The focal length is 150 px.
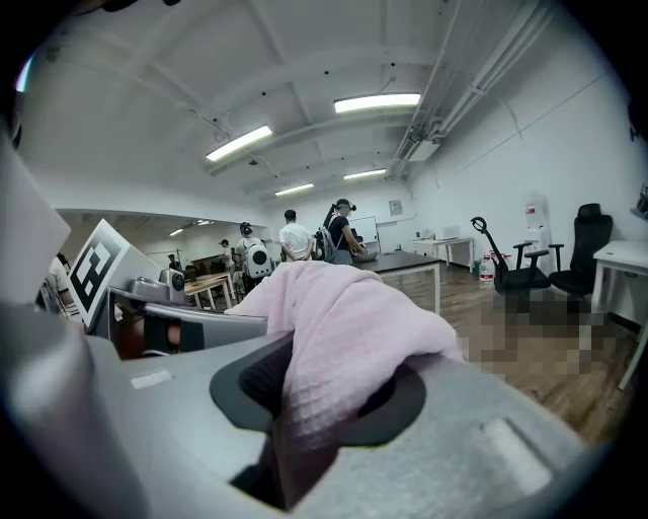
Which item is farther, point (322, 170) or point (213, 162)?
point (322, 170)

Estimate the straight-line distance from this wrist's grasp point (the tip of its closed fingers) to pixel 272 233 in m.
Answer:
5.69

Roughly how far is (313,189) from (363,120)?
2.89m

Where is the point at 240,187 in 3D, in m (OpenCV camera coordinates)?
(-2.587, -2.226, 4.289)

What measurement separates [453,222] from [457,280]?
1.45m

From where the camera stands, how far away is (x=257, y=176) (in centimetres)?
402.7

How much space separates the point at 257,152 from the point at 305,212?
102.83 inches

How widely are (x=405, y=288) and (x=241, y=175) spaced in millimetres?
4874

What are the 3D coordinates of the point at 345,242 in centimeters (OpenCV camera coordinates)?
(26.5, -16.0, 168.8)

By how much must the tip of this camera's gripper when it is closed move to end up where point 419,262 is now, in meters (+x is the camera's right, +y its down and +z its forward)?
(0.865, -0.010, 1.106)

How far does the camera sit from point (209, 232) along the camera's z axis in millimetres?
5137

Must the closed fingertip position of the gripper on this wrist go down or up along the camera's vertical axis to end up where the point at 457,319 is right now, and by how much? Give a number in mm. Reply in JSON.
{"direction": "down", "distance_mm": 621}

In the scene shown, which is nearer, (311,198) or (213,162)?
(213,162)

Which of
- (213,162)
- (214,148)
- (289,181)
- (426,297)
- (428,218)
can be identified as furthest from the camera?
(289,181)

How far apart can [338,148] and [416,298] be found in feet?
12.11

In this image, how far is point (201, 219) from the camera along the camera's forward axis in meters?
3.03

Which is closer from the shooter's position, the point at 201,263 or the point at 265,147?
the point at 265,147

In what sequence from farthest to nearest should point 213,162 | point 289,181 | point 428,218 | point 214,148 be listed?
point 289,181, point 428,218, point 213,162, point 214,148

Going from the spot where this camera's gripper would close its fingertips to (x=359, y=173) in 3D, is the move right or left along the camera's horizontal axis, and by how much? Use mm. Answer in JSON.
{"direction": "right", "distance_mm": 1024}

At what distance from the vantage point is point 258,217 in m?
5.29

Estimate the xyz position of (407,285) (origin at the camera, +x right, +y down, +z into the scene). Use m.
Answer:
(1.603, 0.530, 2.630)

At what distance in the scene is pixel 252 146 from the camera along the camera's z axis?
2619 mm

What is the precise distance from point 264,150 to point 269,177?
1.51 meters

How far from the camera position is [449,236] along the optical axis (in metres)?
2.43

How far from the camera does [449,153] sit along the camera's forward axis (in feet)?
7.60

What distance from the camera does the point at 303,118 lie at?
91.19 inches

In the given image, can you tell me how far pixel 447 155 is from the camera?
94.45 inches
